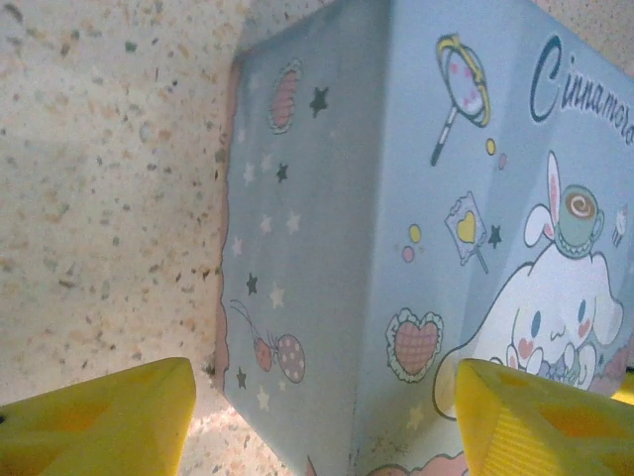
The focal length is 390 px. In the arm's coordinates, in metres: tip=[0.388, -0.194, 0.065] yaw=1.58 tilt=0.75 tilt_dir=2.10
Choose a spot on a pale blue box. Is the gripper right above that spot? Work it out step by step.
Pale blue box: at (327, 198)
Going straight down, the gripper lands at: (322, 379)
Gap right in the picture ≈ -0.005 m
Gap up in the picture ≈ 0.043 m
Picture right, in the arm's axes = (cos(yaw), sin(yaw)) = (cos(1.58), sin(1.58)) = (-0.009, 1.000)
Picture up, in the arm's axes = (-sin(yaw), cos(yaw)) = (-1.000, -0.009)
Move = gap right × picture right + gap up × picture up = -0.005 × (-0.009, 1.000) + 0.043 × (-1.000, -0.009) = (-0.043, -0.005) m
New position = tip + move = (0.388, -0.194) + (-0.043, -0.005) = (0.345, -0.199) m
Length of the move = √((-0.043)² + (-0.005)²) = 0.043 m
Lined up (within 0.02 m)? 0.043 ≥ 0.02, so no
